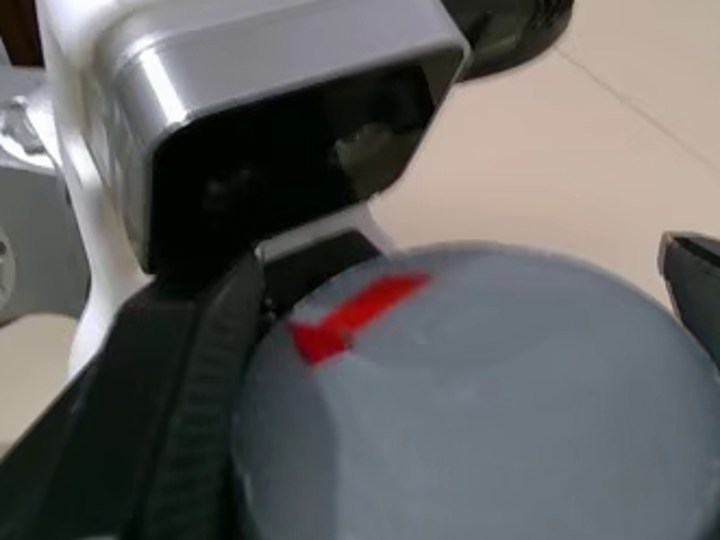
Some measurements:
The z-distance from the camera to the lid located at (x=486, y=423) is 3.0 in.
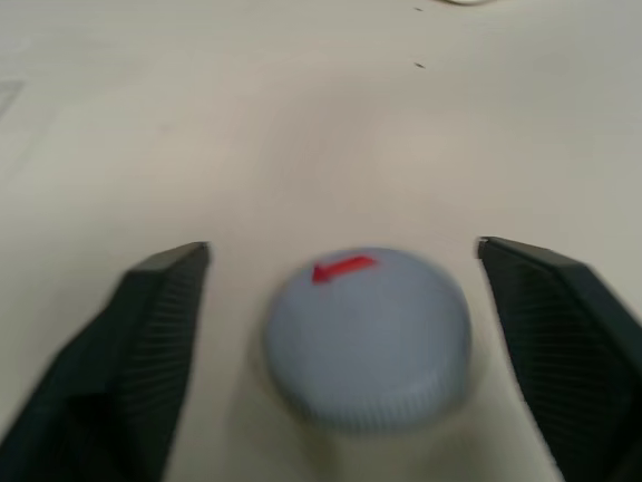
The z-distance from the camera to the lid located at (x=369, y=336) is 3.6 in.
